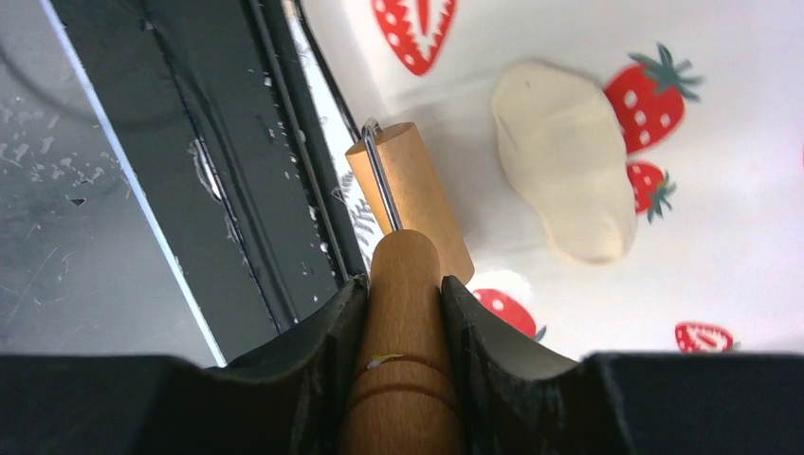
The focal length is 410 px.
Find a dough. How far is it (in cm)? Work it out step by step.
Pixel: (559, 136)
Opposite edges: (547, 65), (581, 262)
Size in pixels = sqrt((581 - 547)^2 + (262 - 65)^2) = 200 px
Physical size ≈ 12.1 cm
Distance from the camera = focal length * physical size / size in pixels = 410 * 12.1 / 200 = 24.8 cm
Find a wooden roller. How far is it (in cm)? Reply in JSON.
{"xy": [426, 212], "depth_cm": 21.1}
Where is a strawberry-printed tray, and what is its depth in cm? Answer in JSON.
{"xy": [702, 291], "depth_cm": 25.9}
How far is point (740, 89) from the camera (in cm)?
21.6
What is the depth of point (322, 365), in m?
0.081
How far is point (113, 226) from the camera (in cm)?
30.8
